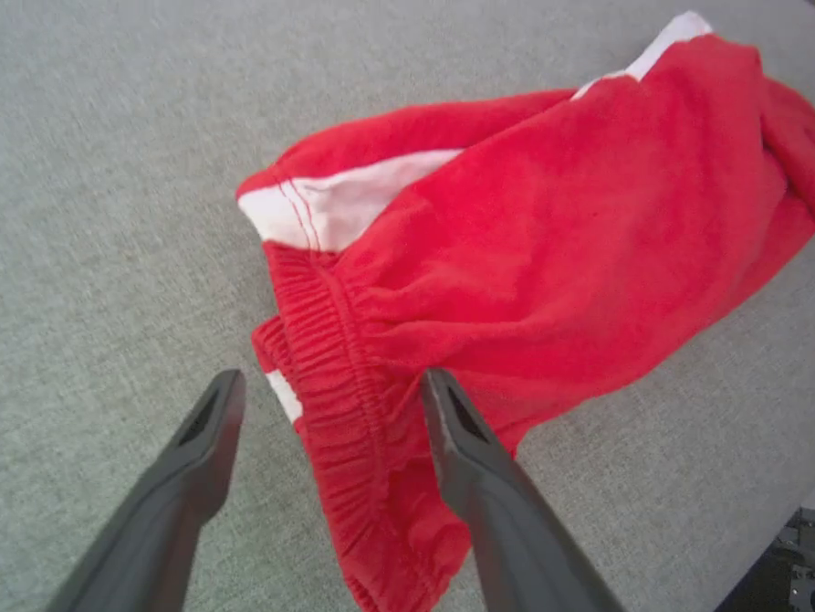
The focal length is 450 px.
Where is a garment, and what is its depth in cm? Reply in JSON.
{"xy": [514, 238], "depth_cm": 16.2}
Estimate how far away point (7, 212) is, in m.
0.162
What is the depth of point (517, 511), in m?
0.067
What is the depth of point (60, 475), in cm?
13.1
